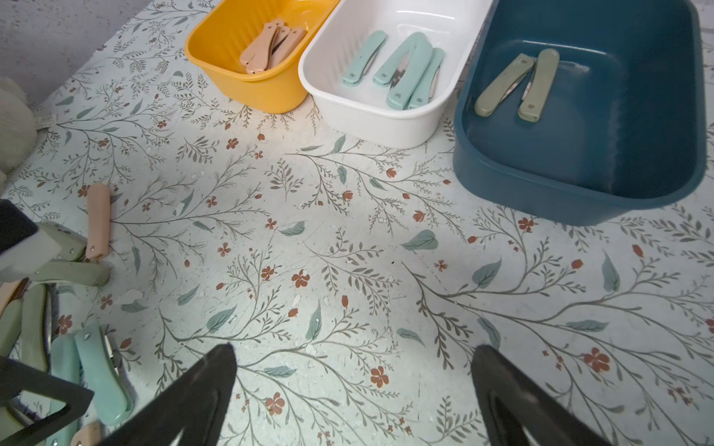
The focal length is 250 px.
<question>For the tool to point directly at the yellow box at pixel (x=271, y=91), does it move up or down in the camera picture? Return JSON.</question>
<answer>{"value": "up"}</answer>
<question>how do i move the hand so it points straight at the dark blue plastic bin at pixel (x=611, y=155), left/right and up/down
(Unit: millimetres) Return JSON. Count right and down as positive.</question>
<answer>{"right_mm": 251, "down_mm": -30}</answer>
<question>Does the yellow box lie on the left-hand or right-hand side of the gripper? Return JSON.</question>
<answer>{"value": "left"}</answer>
<question>Along the tool's pointing axis, how far past the tip is the yellow box, in millimetres? Return JSON.</question>
<answer>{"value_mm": 263}</answer>
